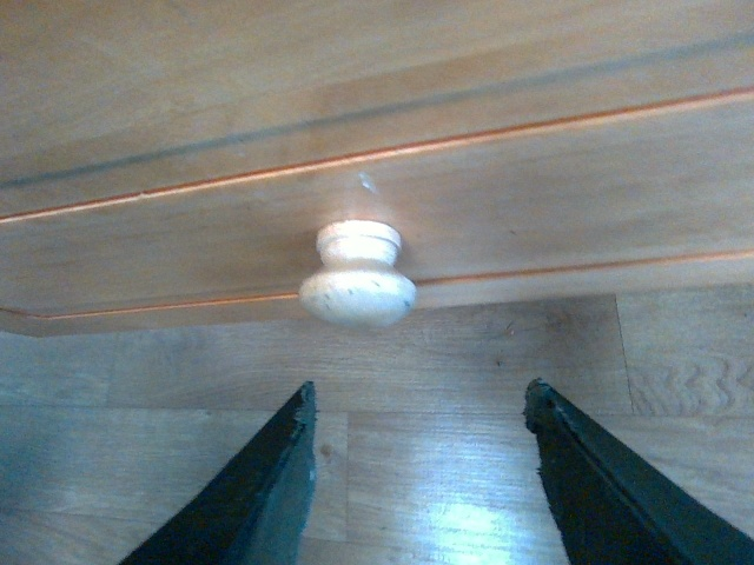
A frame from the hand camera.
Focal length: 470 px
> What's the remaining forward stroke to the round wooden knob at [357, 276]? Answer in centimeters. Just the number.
1.0
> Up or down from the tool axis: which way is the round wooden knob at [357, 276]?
up
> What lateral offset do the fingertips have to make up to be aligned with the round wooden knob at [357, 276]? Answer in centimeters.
1.2 to the left
